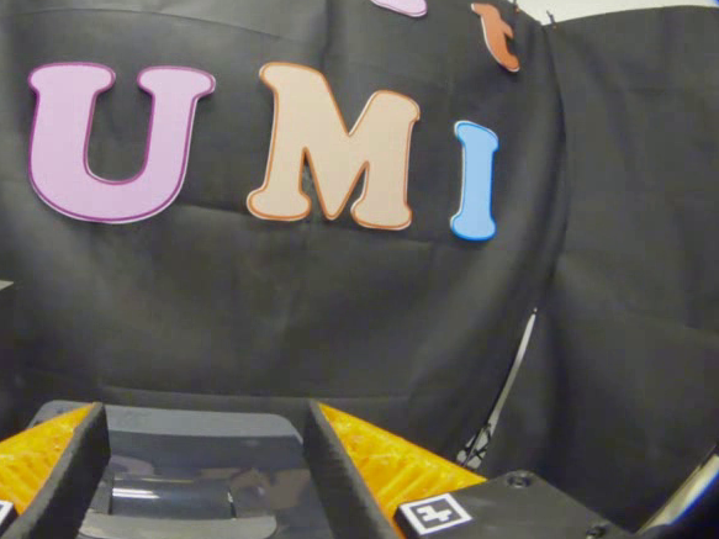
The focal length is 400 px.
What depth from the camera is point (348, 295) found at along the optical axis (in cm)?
67.8

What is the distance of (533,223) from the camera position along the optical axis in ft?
2.86

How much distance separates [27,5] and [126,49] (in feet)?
0.82

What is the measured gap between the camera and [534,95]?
2.879 feet

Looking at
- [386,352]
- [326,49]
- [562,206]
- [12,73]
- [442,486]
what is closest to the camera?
[442,486]

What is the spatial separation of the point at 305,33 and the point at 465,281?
0.61m

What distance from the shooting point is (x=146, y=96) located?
1.601 feet

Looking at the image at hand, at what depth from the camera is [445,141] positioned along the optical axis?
2.443 ft

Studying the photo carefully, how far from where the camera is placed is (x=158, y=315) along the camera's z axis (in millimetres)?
542

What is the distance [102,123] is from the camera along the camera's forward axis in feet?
1.53

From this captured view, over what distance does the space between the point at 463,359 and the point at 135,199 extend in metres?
0.72

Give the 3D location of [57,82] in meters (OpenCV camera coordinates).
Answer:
(-0.428, -0.336, 0.420)

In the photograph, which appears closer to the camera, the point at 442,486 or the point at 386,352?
the point at 442,486

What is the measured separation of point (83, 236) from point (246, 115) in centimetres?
32.5

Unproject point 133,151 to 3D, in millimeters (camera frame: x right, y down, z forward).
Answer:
(-314, -200, 493)

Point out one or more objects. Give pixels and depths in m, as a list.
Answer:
- top-loading washing machine [199, 537]: 0.291 m

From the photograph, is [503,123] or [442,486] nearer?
[442,486]

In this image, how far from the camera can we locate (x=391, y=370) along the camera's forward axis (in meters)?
0.75
